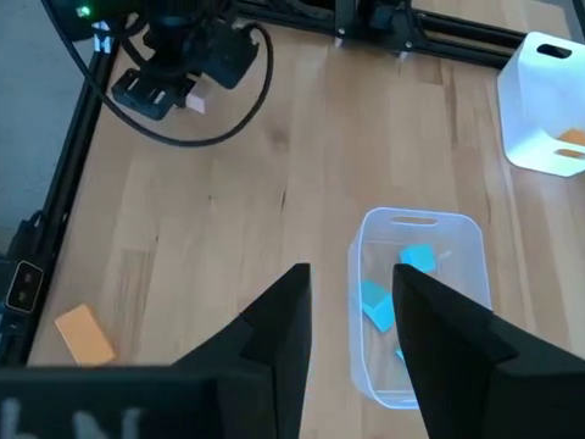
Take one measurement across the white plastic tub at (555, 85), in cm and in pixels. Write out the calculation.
True span ≈ 22.3 cm
Edge pixels: (536, 32), (572, 173)
Span in the image = sqrt((572 - 536)^2 + (173 - 32)^2) = 146 px
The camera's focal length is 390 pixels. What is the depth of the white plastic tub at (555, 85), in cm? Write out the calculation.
Distance = focal length * true span / span in the image = 390 * 22.3 / 146 = 59.6 cm
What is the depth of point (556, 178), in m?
0.602
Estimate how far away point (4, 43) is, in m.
1.416
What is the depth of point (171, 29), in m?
0.383
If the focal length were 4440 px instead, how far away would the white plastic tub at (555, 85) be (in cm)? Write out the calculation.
Distance = focal length * true span / span in the image = 4440 * 22.3 / 146 = 678.2 cm
